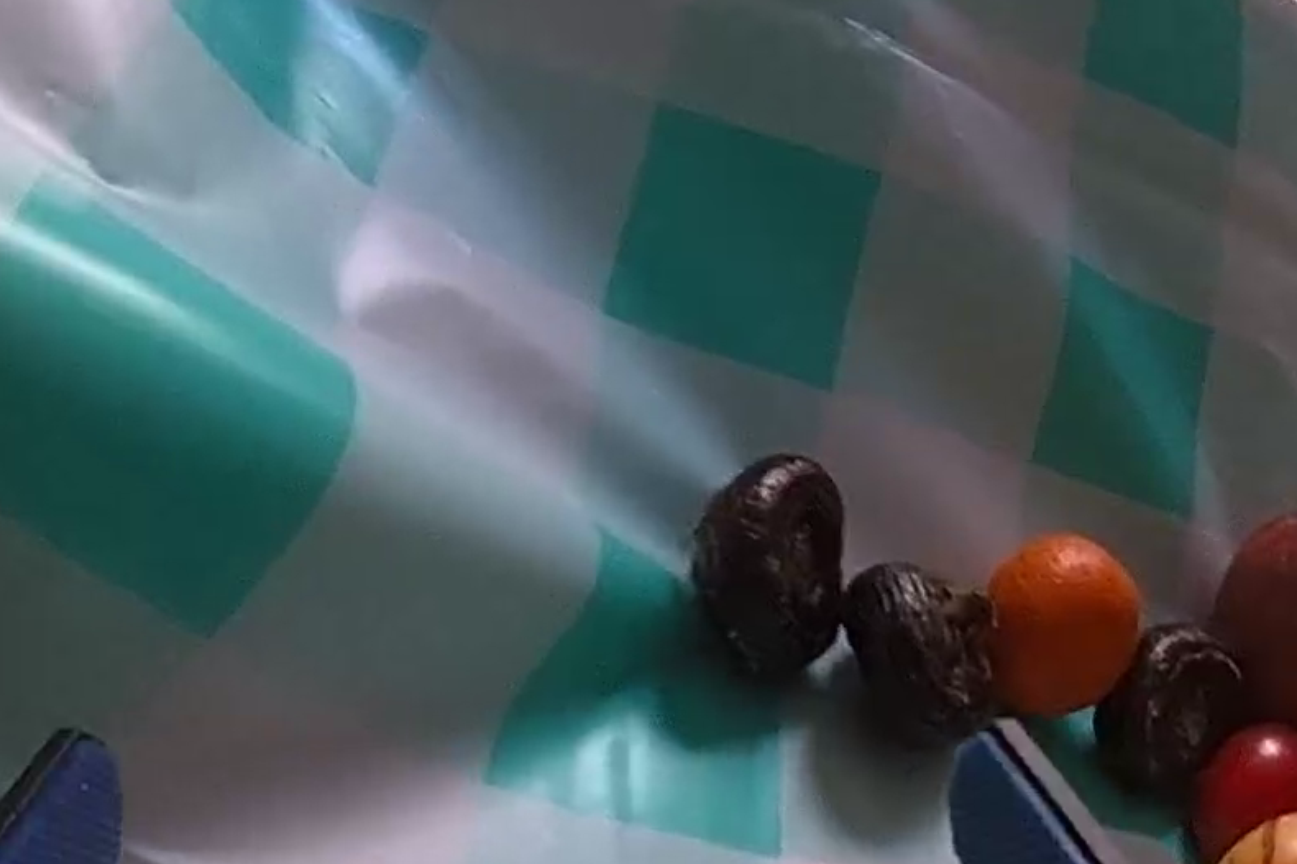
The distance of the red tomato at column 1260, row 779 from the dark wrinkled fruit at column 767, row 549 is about 133 millimeters.
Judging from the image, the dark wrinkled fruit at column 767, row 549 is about 43 millimeters long.
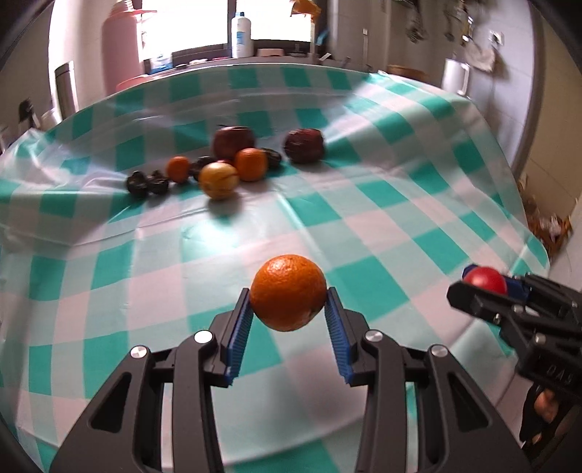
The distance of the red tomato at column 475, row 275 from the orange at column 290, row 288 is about 119 millimeters.
